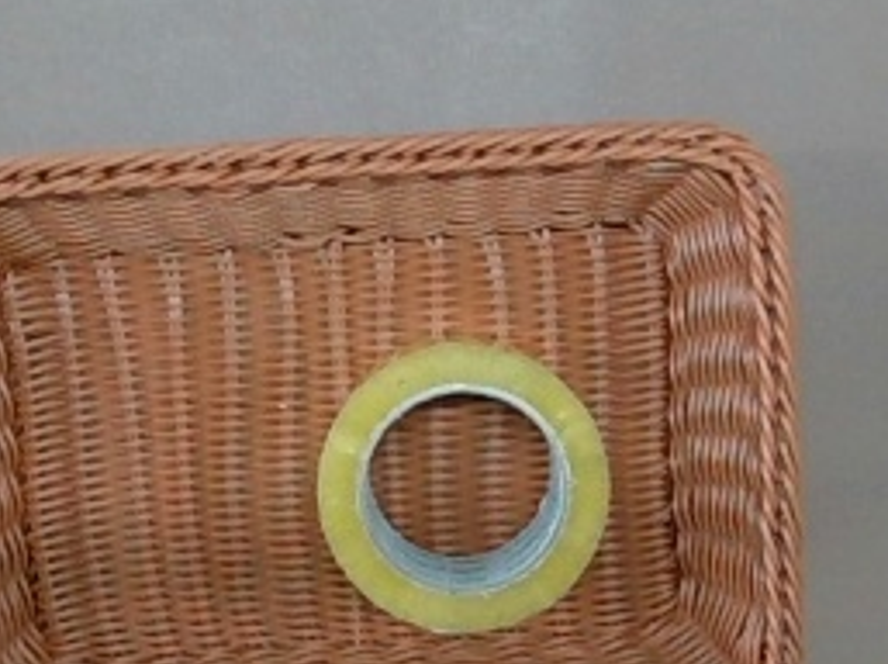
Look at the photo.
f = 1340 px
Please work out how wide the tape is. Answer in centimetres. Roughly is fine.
I'd put it at 11 centimetres.
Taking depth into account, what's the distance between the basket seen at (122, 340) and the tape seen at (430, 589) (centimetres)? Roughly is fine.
My estimate is 16 centimetres.
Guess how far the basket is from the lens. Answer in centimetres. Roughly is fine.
Maybe 55 centimetres.
